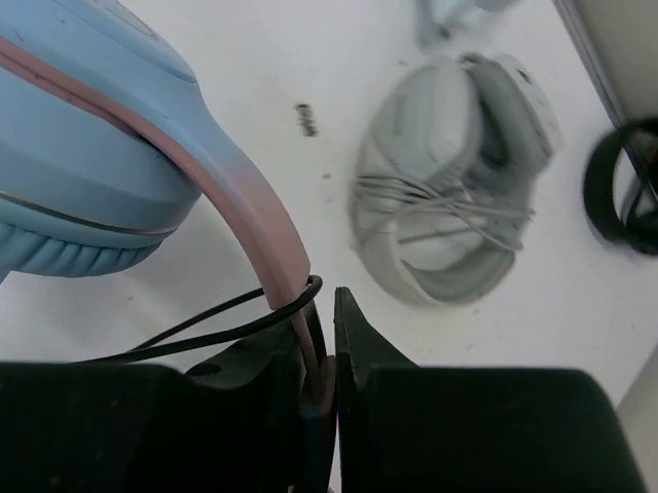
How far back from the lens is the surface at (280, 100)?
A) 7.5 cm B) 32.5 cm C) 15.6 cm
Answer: B
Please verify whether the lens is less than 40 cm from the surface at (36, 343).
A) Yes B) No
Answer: A
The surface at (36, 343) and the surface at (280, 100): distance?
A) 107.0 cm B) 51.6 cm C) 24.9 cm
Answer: C
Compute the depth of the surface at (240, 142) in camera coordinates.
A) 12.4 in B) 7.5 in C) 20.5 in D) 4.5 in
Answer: A
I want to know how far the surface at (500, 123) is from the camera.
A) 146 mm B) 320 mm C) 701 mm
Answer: B
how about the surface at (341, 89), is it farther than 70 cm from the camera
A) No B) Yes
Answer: A
